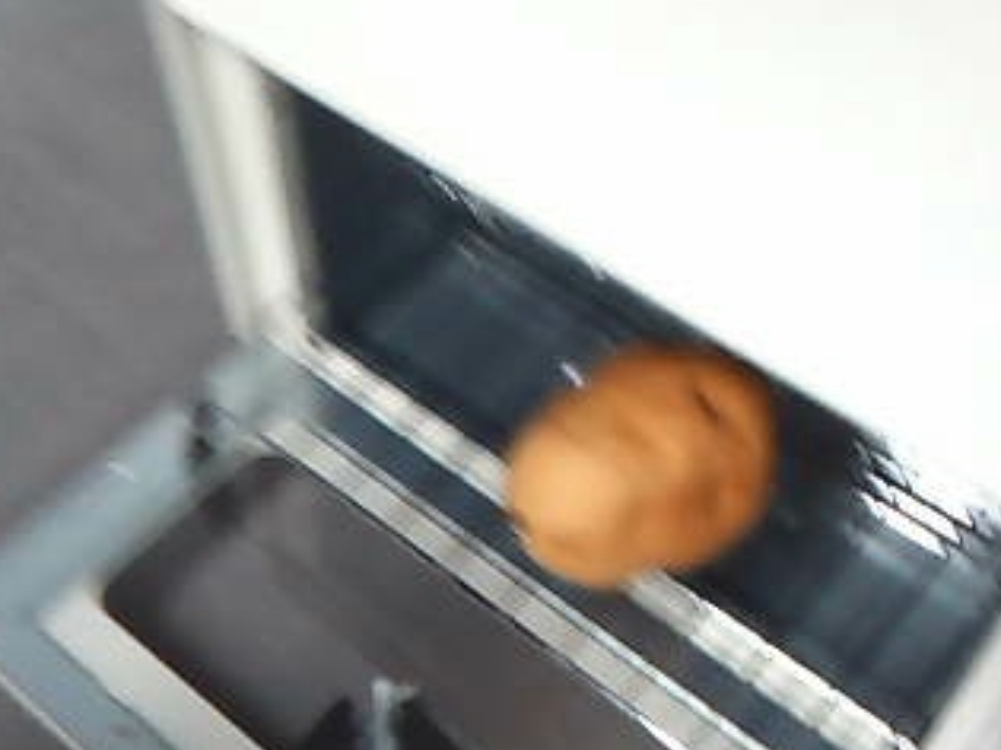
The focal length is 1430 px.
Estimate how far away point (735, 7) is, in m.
0.40
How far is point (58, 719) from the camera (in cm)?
47.9
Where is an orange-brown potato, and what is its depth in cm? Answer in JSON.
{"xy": [640, 471], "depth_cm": 40.0}
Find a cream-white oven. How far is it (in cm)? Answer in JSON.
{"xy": [633, 42], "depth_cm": 39.7}
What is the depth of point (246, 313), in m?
0.53
